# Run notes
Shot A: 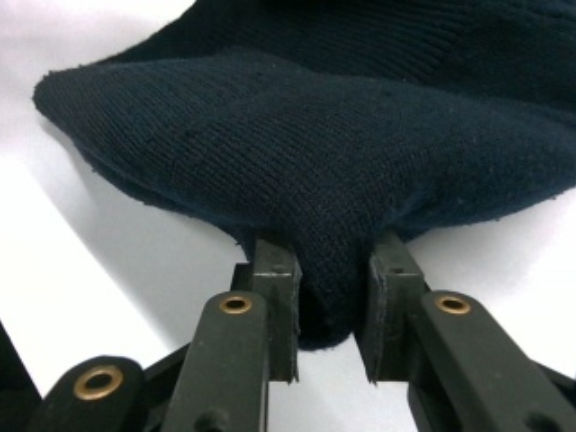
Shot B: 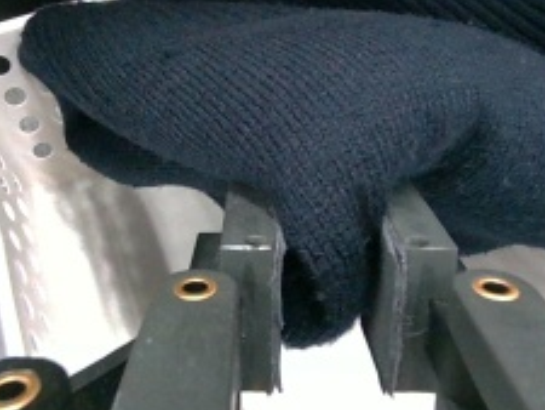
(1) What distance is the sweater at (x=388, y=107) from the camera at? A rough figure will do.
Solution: 0.09 m.
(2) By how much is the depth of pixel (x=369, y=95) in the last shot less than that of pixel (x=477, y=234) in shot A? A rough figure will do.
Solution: 0.10 m.
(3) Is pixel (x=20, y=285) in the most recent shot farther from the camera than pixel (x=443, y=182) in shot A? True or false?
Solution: True.
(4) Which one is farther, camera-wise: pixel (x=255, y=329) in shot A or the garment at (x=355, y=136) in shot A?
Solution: The garment at (x=355, y=136) in shot A.
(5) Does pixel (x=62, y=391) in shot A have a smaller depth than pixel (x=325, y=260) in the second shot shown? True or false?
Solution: True.
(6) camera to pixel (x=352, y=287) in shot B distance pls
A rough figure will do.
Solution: 0.09 m.
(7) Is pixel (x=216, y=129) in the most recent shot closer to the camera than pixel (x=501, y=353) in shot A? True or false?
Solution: False.
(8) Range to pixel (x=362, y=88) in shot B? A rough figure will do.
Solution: 0.09 m.
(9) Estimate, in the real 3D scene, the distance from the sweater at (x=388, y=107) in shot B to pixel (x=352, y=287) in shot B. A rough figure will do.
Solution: 0.03 m.
